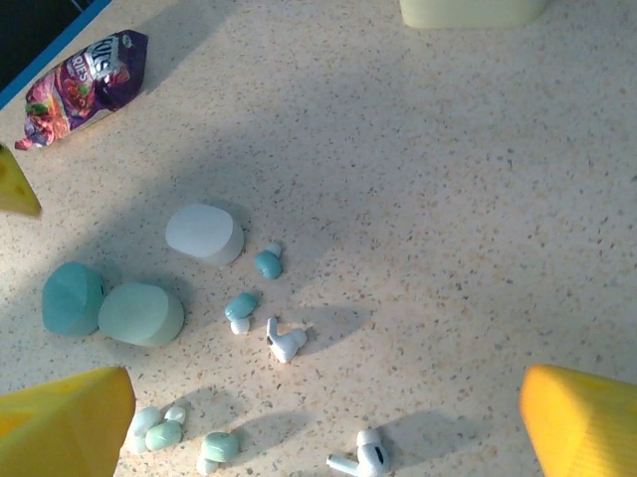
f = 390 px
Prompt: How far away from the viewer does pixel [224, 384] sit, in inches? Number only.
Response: 9.8

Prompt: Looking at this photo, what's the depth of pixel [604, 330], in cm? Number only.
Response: 20.1

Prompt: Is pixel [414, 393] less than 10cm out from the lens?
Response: no

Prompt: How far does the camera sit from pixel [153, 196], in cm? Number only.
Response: 34.9

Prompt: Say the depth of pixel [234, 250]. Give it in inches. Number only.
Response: 11.1

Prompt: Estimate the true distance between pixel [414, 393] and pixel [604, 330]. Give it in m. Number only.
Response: 0.104

